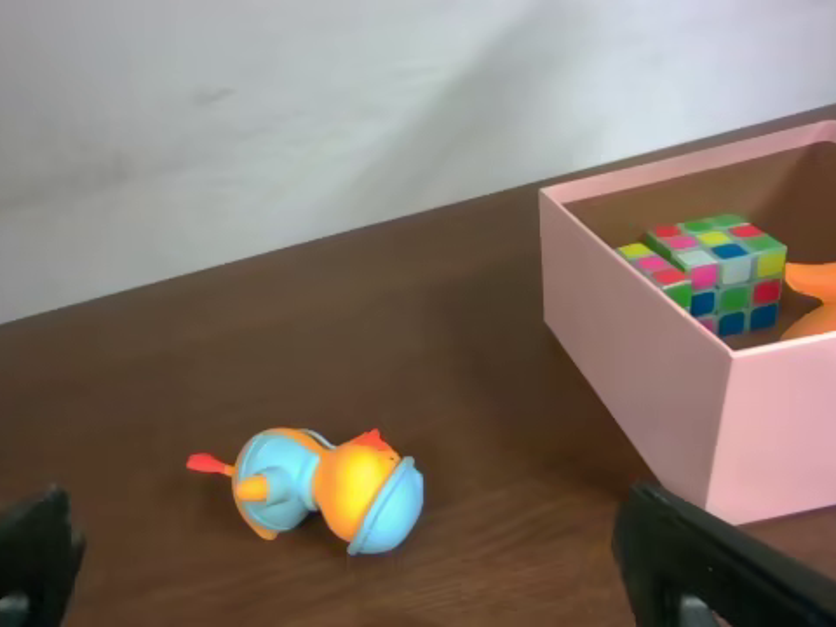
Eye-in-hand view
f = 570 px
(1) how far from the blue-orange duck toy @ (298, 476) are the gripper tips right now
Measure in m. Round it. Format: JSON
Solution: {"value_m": 0.19}
